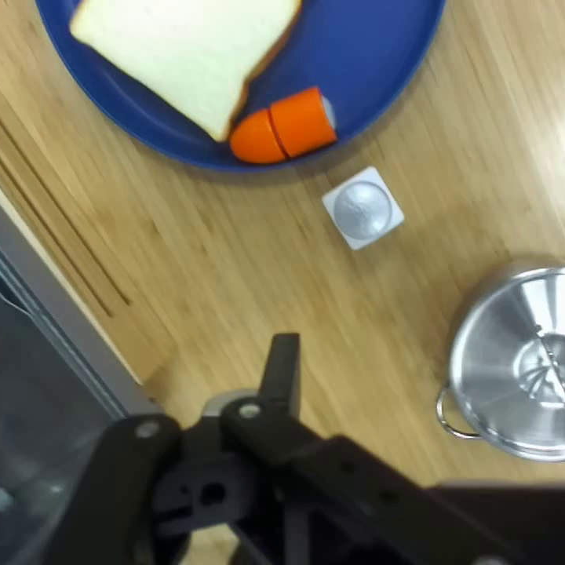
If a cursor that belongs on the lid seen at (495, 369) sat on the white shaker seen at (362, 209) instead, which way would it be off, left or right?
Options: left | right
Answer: left
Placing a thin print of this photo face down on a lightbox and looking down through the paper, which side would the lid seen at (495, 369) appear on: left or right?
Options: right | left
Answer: left
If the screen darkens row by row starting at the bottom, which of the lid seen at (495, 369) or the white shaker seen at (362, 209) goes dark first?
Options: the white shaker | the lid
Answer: the lid
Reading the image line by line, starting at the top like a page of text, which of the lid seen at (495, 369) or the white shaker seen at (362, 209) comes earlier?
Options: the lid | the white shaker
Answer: the white shaker
